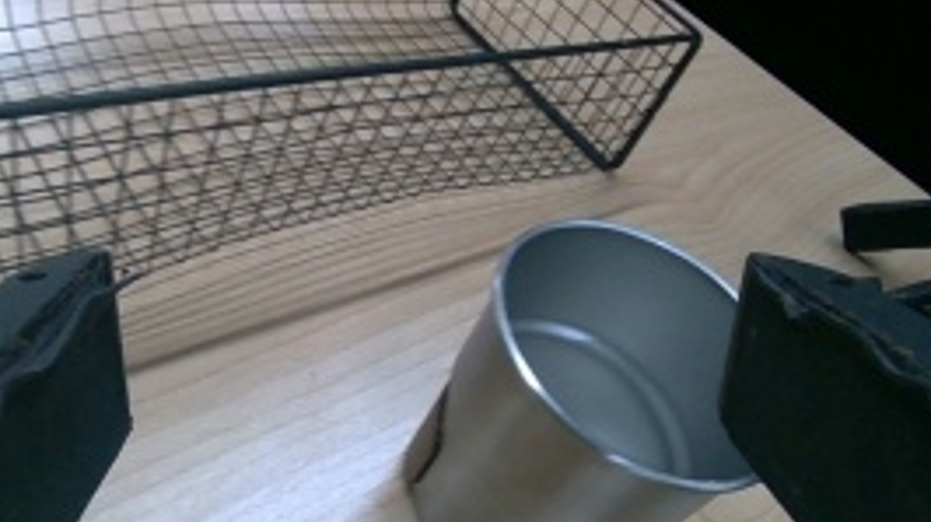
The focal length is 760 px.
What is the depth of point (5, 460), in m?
0.07
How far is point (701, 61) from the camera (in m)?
0.50
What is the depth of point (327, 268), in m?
0.28
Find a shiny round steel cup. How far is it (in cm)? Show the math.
Position in the image: (572, 450)
Edge pixels: (458, 357), (728, 490)
Apparent size = √((728 − 458)² + (490 − 357)²) = 301 px
True size ≈ 6.6 cm
Depth = focal length × true size / apparent size = 760 × 6.6 / 301 = 16.7 cm
